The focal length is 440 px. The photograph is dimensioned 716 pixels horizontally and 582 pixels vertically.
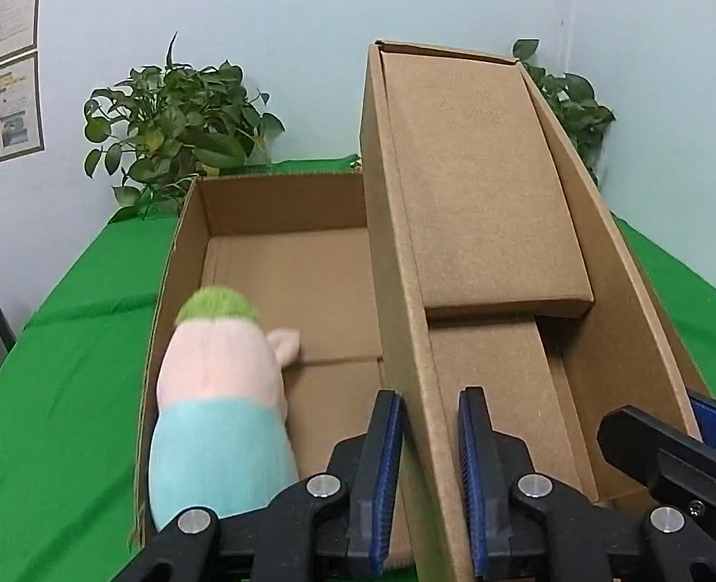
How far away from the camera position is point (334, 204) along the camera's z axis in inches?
18.06

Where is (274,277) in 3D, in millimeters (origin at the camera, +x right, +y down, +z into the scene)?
(-86, -13, 439)

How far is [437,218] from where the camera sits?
15.3cm

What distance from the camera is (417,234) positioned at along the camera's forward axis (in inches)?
5.89

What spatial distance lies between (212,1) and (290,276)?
38.79 inches

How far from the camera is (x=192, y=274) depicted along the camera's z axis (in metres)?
0.399

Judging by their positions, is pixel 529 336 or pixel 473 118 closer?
pixel 529 336

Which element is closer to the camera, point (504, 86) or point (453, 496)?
point (453, 496)

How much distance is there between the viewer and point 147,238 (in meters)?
0.777

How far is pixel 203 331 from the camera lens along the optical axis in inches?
10.96

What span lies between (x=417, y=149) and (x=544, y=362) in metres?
0.095

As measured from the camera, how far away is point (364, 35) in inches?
41.24

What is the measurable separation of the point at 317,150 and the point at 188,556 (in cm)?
124.9

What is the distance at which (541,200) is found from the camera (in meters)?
0.160

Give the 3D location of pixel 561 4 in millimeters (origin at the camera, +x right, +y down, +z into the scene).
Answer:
(572, -874, 993)

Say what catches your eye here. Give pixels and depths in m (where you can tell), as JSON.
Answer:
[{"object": "narrow box", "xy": [492, 250], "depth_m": 0.149}, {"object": "plush toy", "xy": [223, 420], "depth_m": 0.237}, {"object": "green tabletop", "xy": [47, 398]}]

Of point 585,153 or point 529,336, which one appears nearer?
point 529,336

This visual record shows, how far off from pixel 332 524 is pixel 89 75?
4.614 ft
